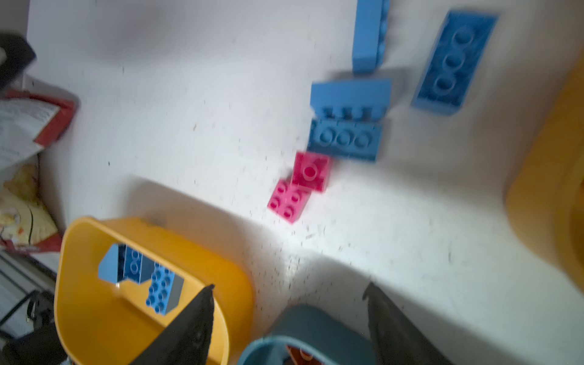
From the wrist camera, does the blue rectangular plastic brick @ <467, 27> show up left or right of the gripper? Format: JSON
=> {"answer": "right"}
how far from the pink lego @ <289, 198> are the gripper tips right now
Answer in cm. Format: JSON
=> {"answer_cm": 11}
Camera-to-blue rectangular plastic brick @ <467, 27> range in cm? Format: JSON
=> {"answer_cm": 15}
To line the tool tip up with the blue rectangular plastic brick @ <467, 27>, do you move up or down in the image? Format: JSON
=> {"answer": "up"}
